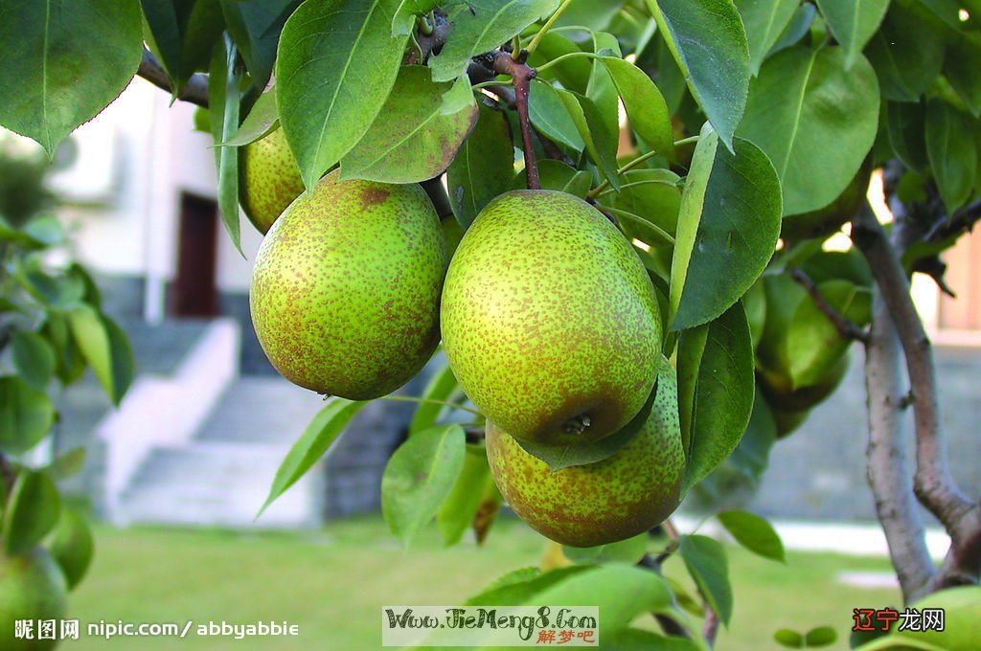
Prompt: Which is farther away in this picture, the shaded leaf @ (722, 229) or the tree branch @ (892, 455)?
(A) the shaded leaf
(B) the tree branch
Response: B

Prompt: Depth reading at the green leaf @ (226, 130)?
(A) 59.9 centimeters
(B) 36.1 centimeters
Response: A

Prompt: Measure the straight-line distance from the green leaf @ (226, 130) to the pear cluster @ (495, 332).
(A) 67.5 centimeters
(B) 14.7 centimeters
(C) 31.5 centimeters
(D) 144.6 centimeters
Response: B

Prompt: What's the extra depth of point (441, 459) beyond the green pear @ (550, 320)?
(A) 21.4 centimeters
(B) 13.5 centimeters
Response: A

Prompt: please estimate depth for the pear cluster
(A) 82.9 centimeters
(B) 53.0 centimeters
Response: B

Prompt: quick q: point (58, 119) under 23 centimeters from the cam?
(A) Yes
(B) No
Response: B

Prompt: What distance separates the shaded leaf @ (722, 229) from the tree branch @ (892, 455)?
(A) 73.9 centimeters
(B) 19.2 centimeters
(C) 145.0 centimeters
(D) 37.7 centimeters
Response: D

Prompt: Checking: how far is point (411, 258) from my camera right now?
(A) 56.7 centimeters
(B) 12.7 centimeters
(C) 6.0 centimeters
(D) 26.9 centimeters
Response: A

